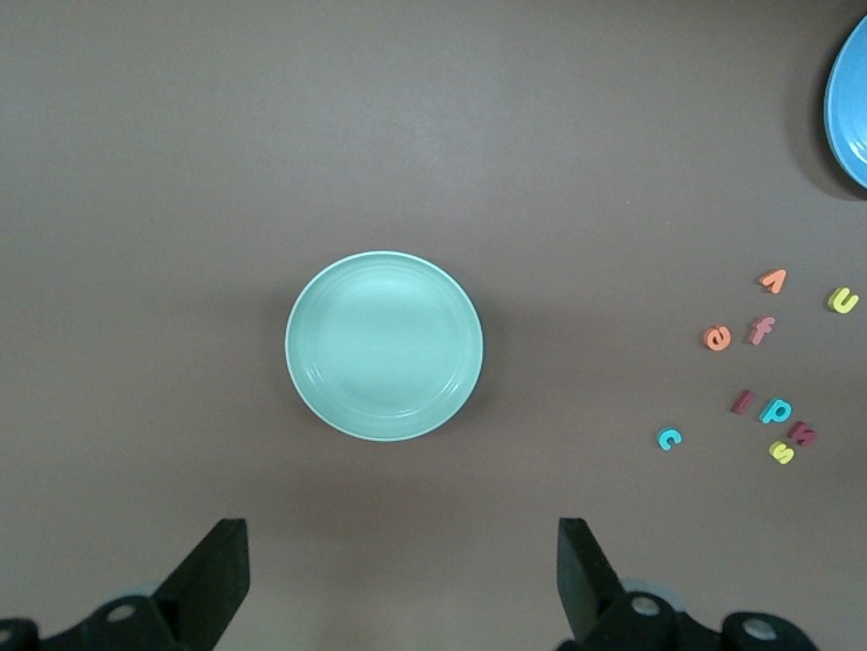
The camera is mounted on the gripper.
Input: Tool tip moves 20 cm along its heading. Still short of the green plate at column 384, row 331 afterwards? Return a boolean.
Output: True
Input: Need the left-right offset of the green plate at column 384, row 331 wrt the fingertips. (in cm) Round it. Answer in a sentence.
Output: Centering the tool tip on the green plate at column 384, row 331 calls for a sideways translation of 5 cm to the left.
